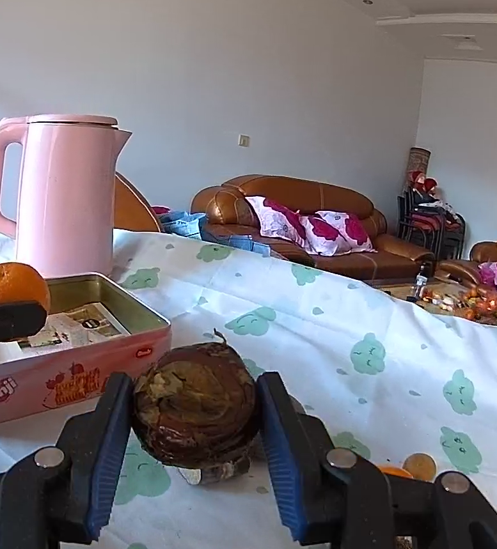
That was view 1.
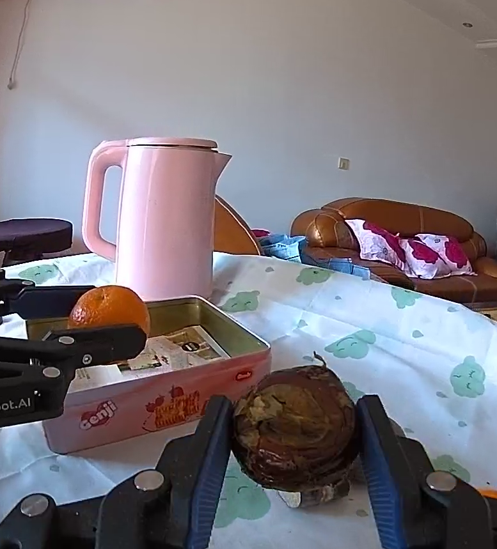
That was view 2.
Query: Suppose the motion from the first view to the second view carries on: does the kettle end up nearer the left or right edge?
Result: right
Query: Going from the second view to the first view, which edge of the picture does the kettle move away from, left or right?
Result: right
